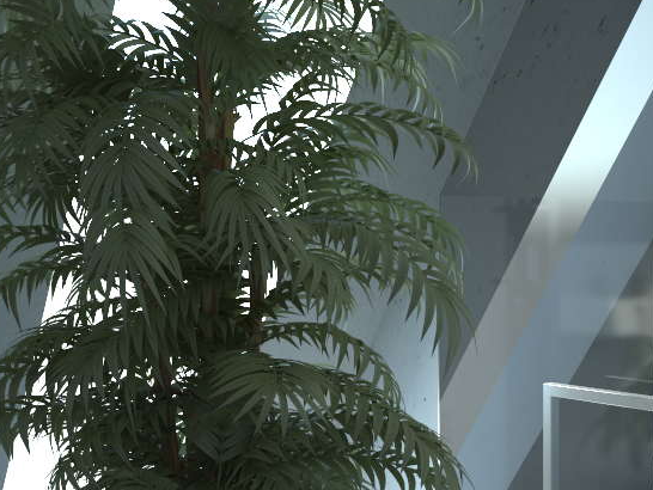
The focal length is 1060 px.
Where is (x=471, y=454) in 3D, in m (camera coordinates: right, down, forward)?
(0.42, 0.61, 3.06)

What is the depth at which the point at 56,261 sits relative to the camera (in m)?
1.80

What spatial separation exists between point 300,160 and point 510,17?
1.24 metres

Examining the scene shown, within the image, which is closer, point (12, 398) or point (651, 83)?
point (12, 398)

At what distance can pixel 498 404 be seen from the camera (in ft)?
9.70

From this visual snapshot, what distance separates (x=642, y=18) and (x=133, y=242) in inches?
62.2

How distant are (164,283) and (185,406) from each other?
20 centimetres

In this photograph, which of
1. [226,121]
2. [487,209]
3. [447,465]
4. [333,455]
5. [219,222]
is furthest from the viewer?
[487,209]

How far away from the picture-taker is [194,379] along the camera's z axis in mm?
1763

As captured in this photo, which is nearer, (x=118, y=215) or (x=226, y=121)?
(x=118, y=215)

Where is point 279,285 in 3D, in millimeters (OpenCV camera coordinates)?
(-72, 63, 1662)

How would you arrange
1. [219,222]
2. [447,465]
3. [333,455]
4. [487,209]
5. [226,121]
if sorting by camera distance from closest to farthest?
[219,222] → [447,465] → [333,455] → [226,121] → [487,209]

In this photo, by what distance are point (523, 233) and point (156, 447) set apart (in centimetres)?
137

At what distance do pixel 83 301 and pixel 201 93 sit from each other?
410 millimetres

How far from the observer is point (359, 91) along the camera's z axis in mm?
2816

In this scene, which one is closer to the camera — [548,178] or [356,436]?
[356,436]

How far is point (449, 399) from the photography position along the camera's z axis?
3.14 m

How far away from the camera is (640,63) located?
252 cm

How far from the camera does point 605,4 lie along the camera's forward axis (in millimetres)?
2621

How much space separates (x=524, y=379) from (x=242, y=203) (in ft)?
5.31

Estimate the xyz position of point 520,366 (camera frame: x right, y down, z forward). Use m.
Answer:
(0.53, 0.33, 2.88)

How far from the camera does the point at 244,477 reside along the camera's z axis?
67.8 inches

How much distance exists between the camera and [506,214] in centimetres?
293
